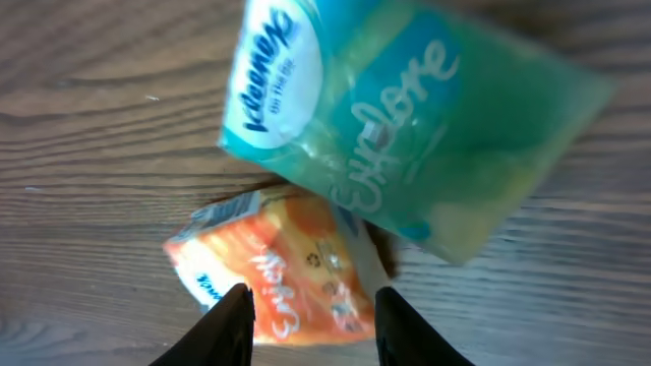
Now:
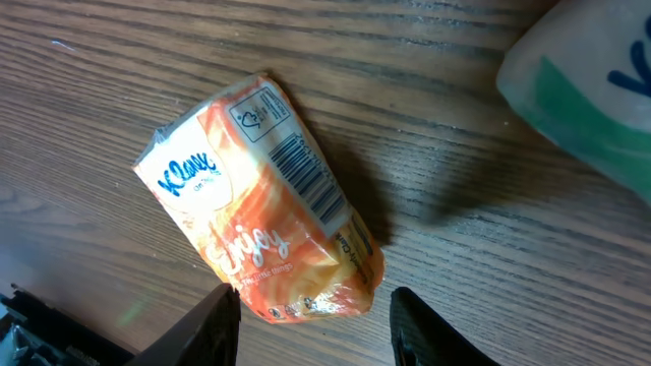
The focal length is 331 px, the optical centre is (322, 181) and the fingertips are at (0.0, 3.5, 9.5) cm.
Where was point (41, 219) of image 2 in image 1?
[45, 340]
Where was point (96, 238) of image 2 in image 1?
[89, 344]
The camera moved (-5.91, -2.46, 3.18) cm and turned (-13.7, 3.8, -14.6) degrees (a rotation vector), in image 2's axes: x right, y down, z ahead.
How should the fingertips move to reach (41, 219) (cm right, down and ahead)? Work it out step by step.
In image 1: (45, 340)
Lens distortion: small
Without the rotation = (45, 340) rotated by (13.7, -3.8, 14.6) degrees = (2, 183)
Parallax in x = 2 - 41 = -39 px
Pixels from centre = 2 - 322 = -320 px
Depth = (focal length * move right - pixels from centre * move ahead) / parallax = (331 * (-5.91) - (-320) * 3.18) / (-39) = (-1956.21 - (-1017.6)) / (-39) = -938.61 / (-39) = 24.1 cm
Right of the camera: about -20.7 cm
Down from the camera: about 2.8 cm
From the fingertips = (right, down, depth) - fingertips = (-20.7, 2.8, 24.1) - (0.0, 3.5, 9.5) = (-20.7, -0.7, 14.6) cm
If I closed now, would that point be between the fingertips? no
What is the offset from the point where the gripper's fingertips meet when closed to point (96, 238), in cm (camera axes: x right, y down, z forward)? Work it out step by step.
In image 1: (89, 344)
Lens distortion: small
Without the rotation = (89, 344) rotated by (13.7, -3.8, 14.6) degrees = (47, 197)
Parallax in x = 47 - 96 = -49 px
Pixels from centre = 47 - 322 = -275 px
Depth = (focal length * move right - pixels from centre * move ahead) / parallax = (331 * (-5.91) - (-275) * 3.18) / (-49) = (-1956.21 - (-874.5)) / (-49) = -1081.71 / (-49) = 22.1 cm
Right of the camera: about -15.3 cm
Down from the camera: about 3.9 cm
From the fingertips = (right, down, depth) - fingertips = (-15.3, 3.9, 22.1) - (0.0, 3.5, 9.5) = (-15.3, 0.4, 12.6) cm
If I closed now, would that point be between the fingertips? no
